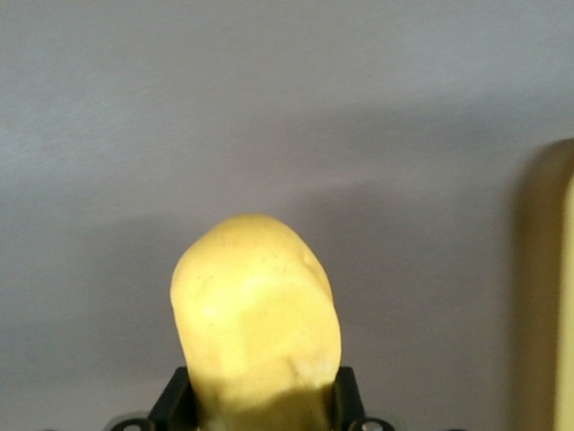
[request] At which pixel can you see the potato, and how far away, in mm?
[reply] 255,305, 125 millimeters
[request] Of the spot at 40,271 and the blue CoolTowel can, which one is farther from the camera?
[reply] No blue CoolTowel can in view
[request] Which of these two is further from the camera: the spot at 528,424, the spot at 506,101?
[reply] The spot at 528,424
